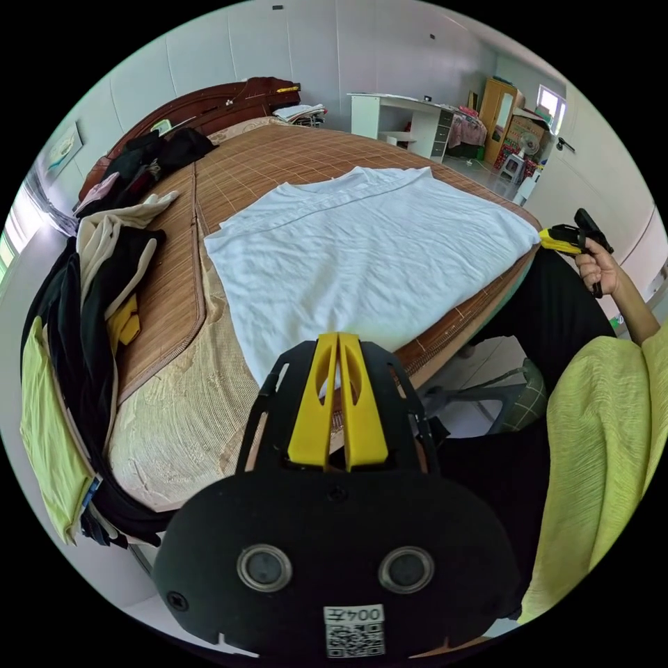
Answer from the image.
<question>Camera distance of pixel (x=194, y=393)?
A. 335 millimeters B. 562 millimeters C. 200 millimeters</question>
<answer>C.</answer>
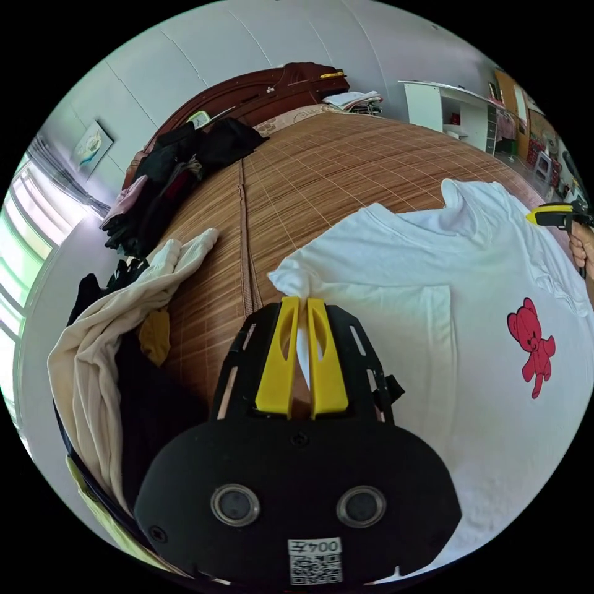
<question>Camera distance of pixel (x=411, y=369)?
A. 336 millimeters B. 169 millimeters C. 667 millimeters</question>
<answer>B.</answer>
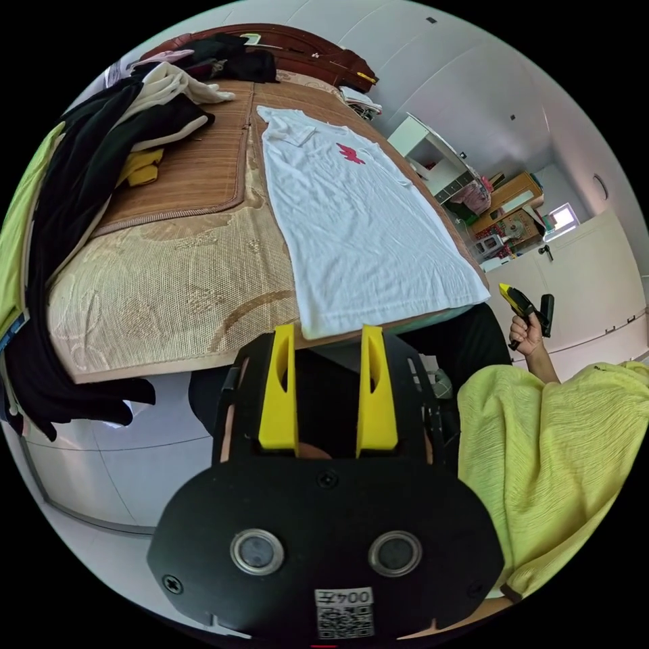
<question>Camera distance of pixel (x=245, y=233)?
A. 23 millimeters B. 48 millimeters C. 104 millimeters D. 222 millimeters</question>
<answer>D.</answer>
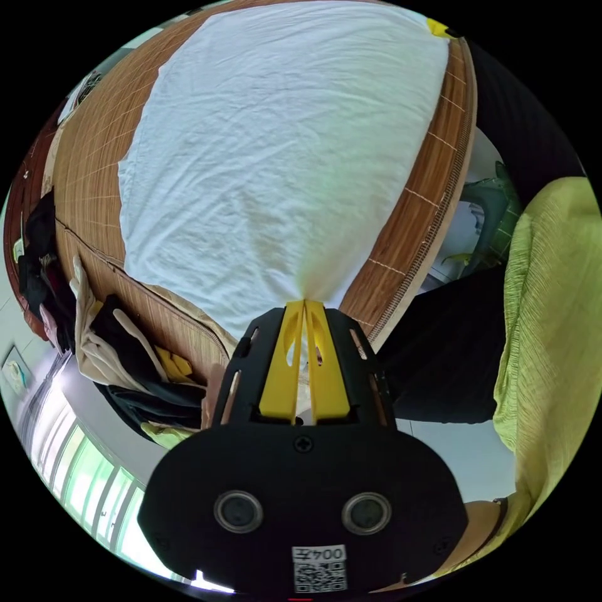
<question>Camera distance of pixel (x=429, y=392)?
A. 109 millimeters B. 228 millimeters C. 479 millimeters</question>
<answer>B.</answer>
